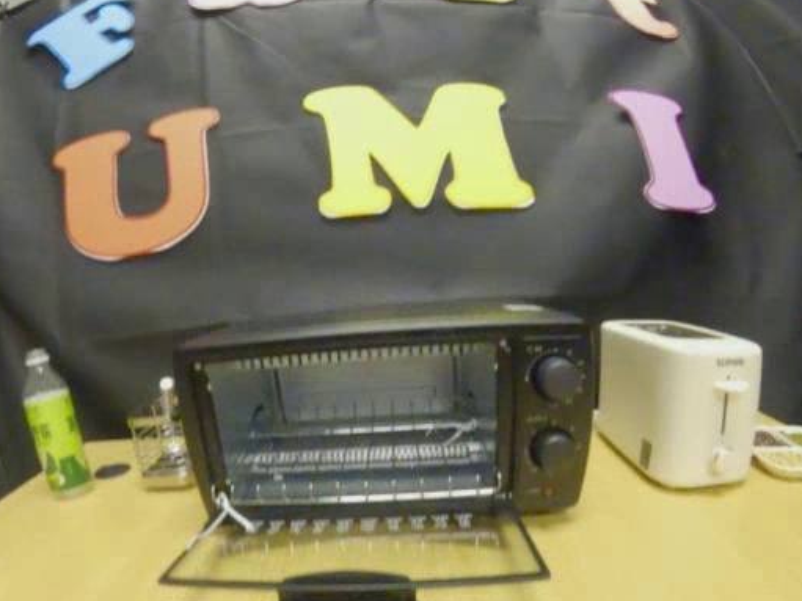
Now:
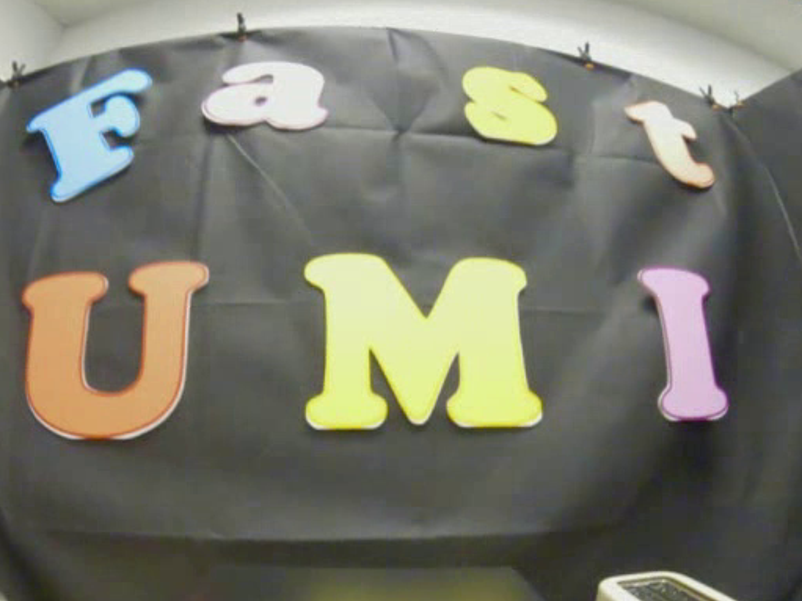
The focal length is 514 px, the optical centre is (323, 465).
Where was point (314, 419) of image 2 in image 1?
[327, 210]
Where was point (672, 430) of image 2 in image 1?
[662, 217]
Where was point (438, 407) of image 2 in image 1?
[437, 193]
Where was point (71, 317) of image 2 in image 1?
[100, 167]
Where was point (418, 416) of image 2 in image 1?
[419, 201]
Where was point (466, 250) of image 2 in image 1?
[447, 78]
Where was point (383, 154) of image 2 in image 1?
[360, 16]
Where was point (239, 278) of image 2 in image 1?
[246, 115]
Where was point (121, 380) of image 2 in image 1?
[152, 204]
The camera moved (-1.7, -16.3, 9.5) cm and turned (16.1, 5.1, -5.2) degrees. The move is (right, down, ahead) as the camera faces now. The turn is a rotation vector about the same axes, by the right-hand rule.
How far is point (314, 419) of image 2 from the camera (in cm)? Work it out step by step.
In image 1: (327, 210)
Lens distortion: too large to triangulate
Depth ≈ 72.5 cm
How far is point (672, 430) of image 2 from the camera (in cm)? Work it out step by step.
In image 1: (662, 217)
Lens distortion: too large to triangulate
Depth ≈ 69.7 cm
